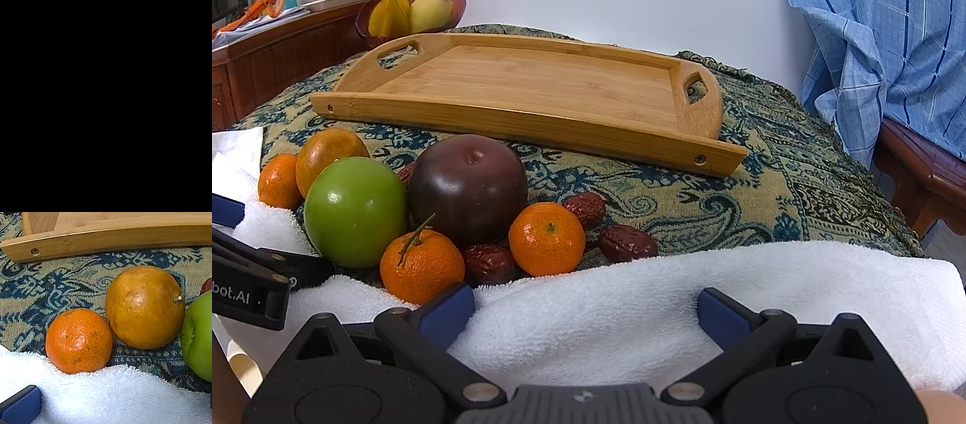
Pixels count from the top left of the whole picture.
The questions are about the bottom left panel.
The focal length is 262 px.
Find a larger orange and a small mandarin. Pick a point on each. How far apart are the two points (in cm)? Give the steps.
Larger orange: at (145, 307), depth ≈ 14.6 cm
Small mandarin: at (78, 341), depth ≈ 14.6 cm
Offset in the image plane ≈ 4.2 cm
Depth offset = 14.6 - 14.6 = 0.0 cm
Distance = √(offset in the image plane² + depth offset²) = √(4.2² + 0.0²) = 4.2 cm
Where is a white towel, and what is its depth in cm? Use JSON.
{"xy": [94, 412], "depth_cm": 13.6}
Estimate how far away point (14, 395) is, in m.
0.12
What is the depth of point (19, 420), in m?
0.11
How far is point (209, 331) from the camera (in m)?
0.13
